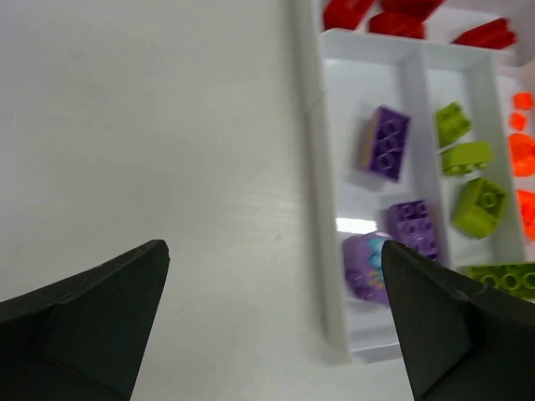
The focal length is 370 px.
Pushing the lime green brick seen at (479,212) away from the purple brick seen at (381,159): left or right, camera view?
right
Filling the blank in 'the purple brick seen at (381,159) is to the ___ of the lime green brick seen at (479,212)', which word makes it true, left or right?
left
